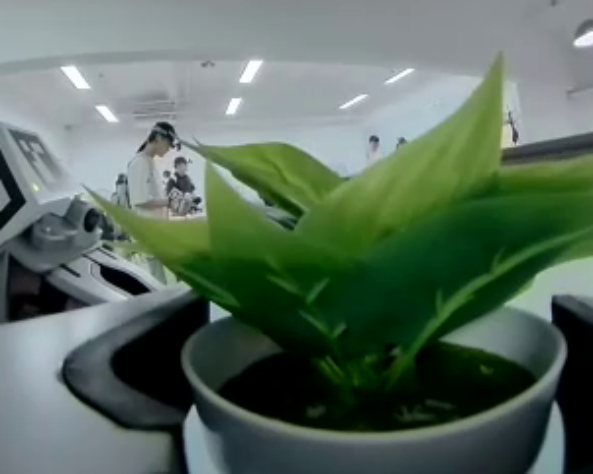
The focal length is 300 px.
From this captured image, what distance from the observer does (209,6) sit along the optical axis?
6.719 ft

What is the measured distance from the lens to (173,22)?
1.997 m

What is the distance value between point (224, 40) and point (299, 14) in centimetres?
77.9

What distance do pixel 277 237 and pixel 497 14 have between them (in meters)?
5.466

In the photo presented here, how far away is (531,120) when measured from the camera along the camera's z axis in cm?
404.6

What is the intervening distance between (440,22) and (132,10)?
3.485m

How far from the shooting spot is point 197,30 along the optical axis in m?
2.083

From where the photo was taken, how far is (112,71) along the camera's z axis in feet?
16.257

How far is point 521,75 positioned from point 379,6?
124.55 inches

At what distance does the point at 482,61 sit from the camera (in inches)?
126.88

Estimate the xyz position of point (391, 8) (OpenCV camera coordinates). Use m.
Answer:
(0.980, -2.554, 2.579)

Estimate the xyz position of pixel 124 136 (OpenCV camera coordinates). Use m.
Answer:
(-4.363, -2.227, 6.947)

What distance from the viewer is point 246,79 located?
4596 millimetres

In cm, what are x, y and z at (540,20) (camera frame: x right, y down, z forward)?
(413.6, -359.6, 306.0)

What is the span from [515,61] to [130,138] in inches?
338.89

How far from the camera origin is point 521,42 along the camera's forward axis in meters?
3.400

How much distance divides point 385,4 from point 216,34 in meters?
1.939

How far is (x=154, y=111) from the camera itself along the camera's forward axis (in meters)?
6.833
